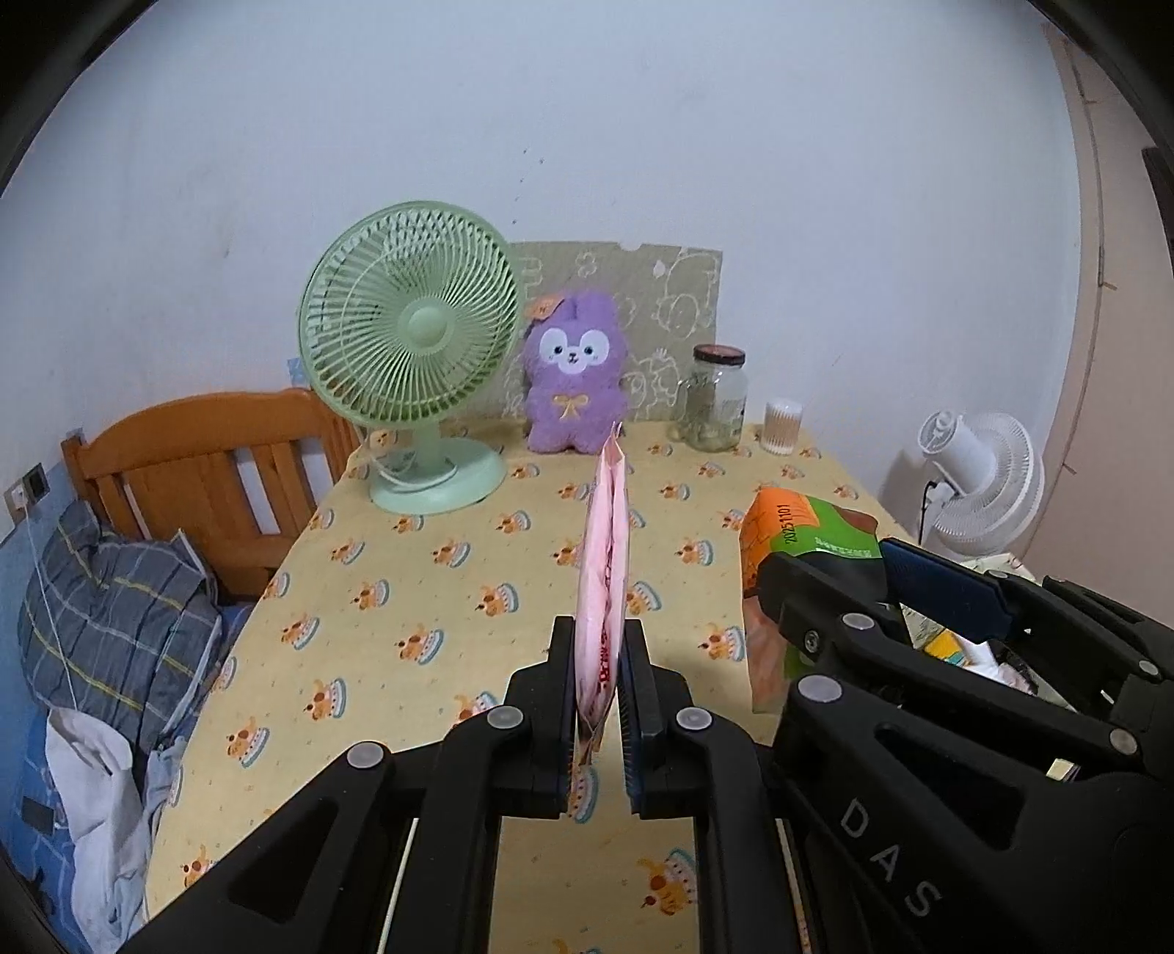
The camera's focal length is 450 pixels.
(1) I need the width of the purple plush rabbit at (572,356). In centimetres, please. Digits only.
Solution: 12.5
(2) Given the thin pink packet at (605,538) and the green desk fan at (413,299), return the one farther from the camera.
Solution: green desk fan
